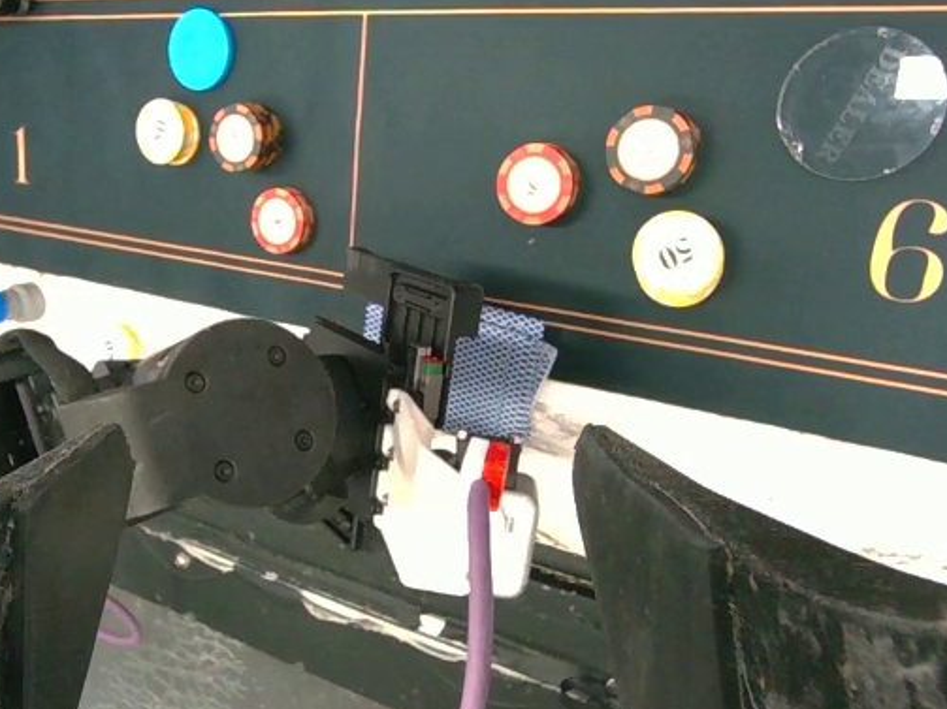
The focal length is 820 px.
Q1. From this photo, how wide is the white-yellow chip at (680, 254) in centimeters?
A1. About 4.0 cm.

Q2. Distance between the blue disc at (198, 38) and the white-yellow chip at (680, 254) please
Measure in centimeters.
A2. Close to 32.6 cm.

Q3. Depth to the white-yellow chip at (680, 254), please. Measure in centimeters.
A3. Looks like 37.9 cm.

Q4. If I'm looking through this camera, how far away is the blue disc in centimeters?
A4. 51.5 cm.

